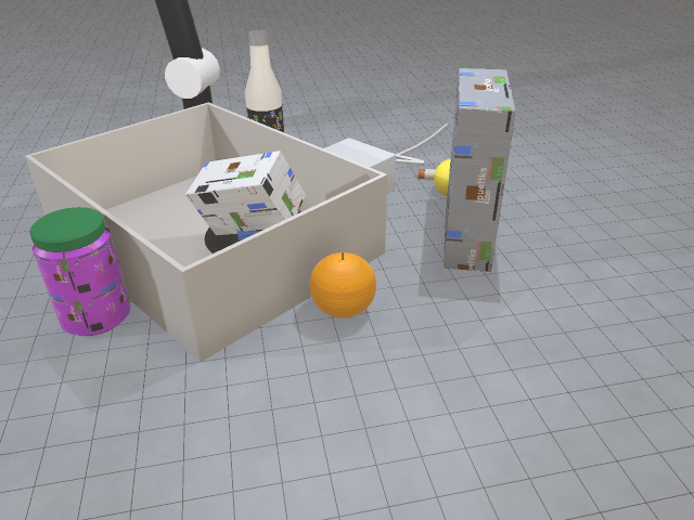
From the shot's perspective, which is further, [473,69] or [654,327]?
[473,69]

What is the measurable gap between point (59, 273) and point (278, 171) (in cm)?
27.1

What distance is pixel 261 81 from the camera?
0.943 m

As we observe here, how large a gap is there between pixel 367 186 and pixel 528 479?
0.379m

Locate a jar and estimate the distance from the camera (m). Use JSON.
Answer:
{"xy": [80, 270], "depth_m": 0.625}

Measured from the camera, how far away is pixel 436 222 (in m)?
0.884

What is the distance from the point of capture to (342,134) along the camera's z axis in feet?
3.853

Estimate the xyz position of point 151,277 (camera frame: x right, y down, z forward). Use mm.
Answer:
(-214, 20, 645)

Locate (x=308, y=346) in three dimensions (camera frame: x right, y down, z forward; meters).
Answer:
(-0.043, 0.097, 0.661)

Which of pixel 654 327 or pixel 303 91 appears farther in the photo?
pixel 303 91

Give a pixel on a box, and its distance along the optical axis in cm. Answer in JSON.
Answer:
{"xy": [477, 167], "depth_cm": 69.7}

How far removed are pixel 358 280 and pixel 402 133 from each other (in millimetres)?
592

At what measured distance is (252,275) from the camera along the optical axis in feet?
2.118

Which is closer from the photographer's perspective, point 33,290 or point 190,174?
point 33,290

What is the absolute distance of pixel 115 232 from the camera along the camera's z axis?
66.9cm

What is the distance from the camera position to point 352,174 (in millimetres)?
788

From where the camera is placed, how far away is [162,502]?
50.0 cm

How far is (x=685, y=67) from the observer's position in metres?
1.527

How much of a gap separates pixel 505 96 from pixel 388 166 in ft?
0.908
